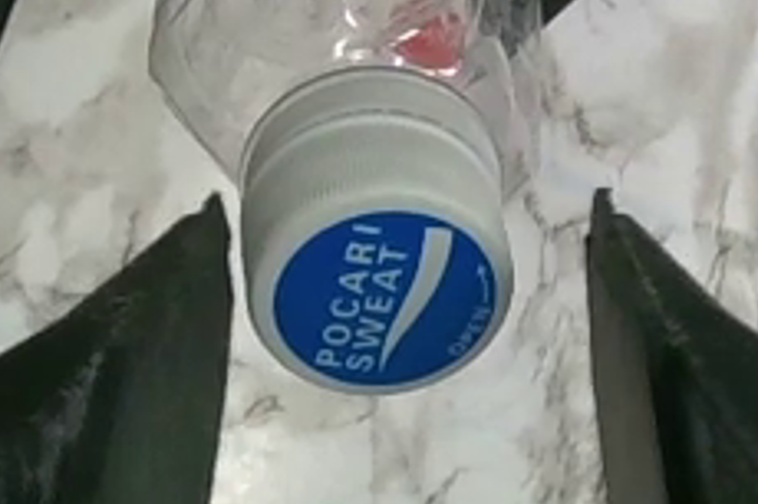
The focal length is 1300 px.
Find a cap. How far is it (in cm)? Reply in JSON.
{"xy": [374, 242], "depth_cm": 13.8}
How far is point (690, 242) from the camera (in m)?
0.490
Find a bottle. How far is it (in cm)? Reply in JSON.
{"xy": [344, 28], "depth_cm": 17.0}
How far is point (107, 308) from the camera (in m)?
0.115
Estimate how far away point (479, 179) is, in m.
0.149
